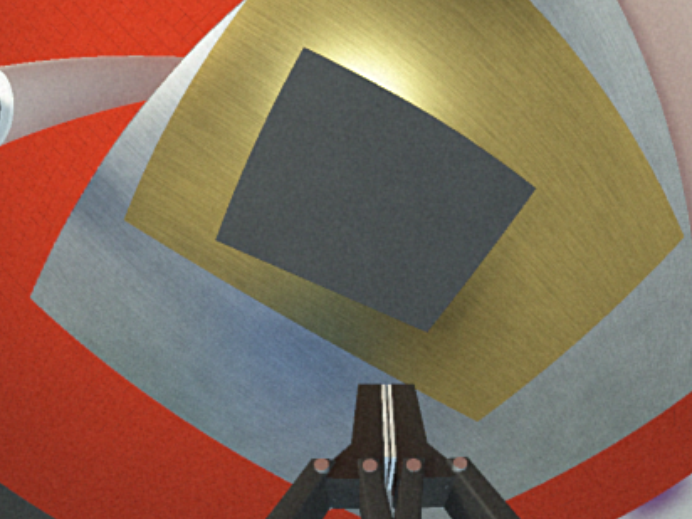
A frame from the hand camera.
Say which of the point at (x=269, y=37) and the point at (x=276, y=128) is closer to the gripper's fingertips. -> the point at (x=276, y=128)
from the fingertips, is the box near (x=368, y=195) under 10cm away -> no
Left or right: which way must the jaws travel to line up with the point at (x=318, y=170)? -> left
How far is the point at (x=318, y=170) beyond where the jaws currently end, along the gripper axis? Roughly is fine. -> approx. 20cm
